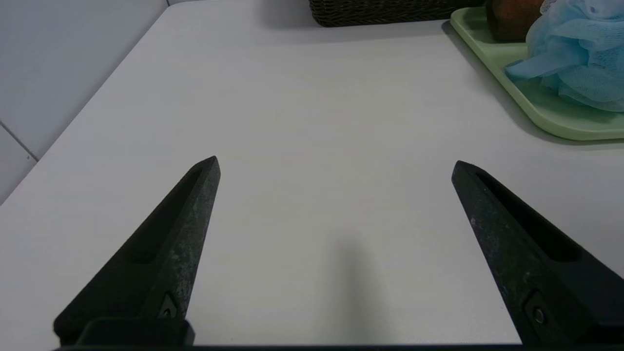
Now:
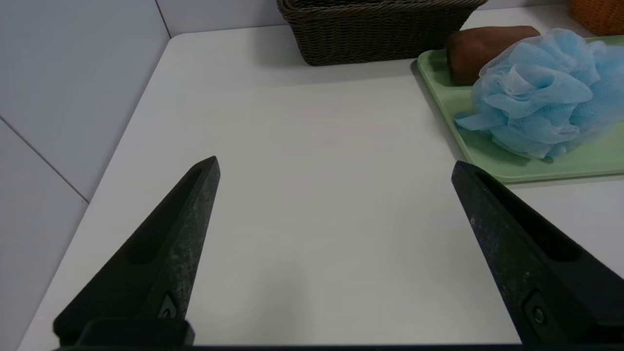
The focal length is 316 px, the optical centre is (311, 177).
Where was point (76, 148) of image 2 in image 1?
[27, 91]
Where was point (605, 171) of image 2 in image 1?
out of view
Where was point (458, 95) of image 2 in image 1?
[505, 52]
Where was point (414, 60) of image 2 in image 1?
[446, 21]
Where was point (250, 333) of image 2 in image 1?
[229, 332]
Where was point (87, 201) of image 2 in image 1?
[35, 158]
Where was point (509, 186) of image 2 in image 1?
[589, 146]
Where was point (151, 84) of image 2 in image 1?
[140, 46]
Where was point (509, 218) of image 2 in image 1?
on the gripper
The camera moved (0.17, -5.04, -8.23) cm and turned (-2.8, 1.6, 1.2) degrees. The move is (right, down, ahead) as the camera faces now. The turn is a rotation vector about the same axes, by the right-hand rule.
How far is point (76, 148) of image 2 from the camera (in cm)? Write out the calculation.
Match in image 1: (27, 91)
Lens distortion: small
Without the rotation = (27, 91) rotated by (2.8, -1.6, -1.2) degrees = (4, 78)
Disparity in x = 4 - 76 = -72 px
Pixels from centre = 4 - 311 = -307 px
Depth = (focal length · move right - pixels from centre · move ahead) / disparity = (316 · 0.17 - (-307) · (-8.23)) / (-72) = (53.72 - 2526.61) / (-72) = -2472.89 / (-72) = 34.3 cm
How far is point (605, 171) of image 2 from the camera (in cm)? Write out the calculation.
Match in image 1: out of view, so can't triangulate
Estimated depth ≈ 32.8 cm
